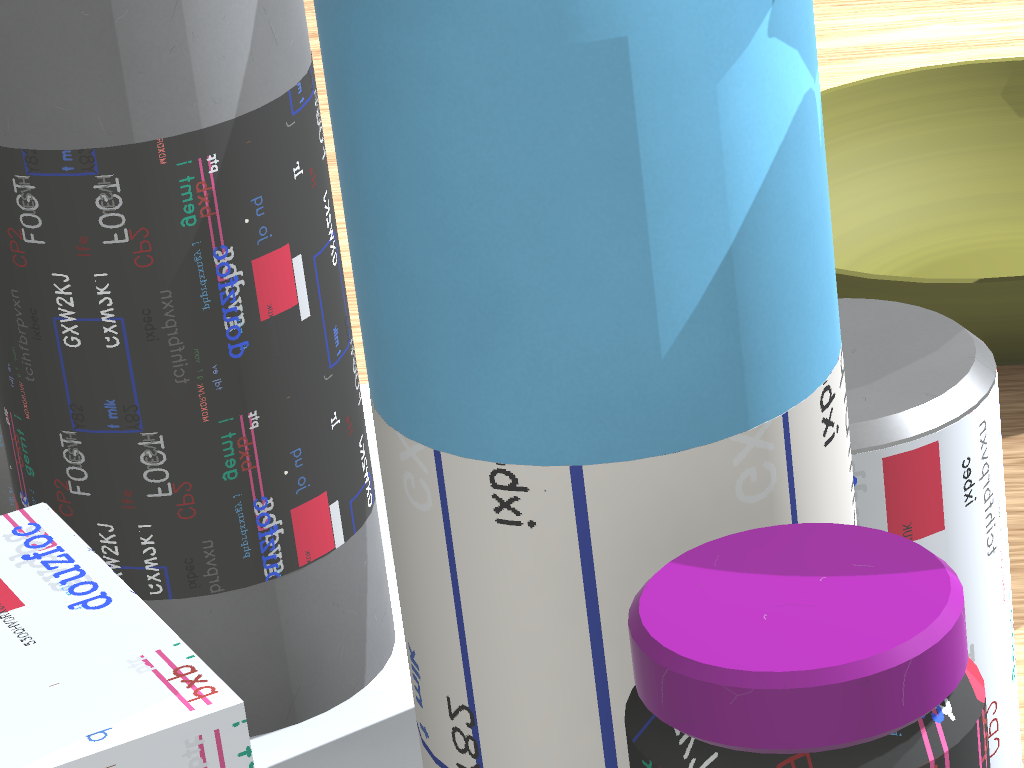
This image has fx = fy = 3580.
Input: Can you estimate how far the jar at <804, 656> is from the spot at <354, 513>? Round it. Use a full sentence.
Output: The jar at <804, 656> lies at a distance from the spot at <354, 513> of about 31 cm.
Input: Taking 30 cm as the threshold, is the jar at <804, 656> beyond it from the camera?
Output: Yes.
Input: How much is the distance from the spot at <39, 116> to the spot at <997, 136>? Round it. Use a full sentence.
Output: The 3D distance between the spot at <39, 116> and the spot at <997, 136> comes to 40 cm.
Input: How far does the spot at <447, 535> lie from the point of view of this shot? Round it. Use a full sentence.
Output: Measured from the camera, the spot at <447, 535> is 64 cm away.
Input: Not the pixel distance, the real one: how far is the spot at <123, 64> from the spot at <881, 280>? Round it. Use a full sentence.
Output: The real-world distance between the spot at <123, 64> and the spot at <881, 280> is approximately 25 cm.
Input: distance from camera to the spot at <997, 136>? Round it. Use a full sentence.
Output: By my estimate, the spot at <997, 136> is 111 cm from the camera.
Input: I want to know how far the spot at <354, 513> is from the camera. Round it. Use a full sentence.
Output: The distance between the lens and the spot at <354, 513> is 87 cm.
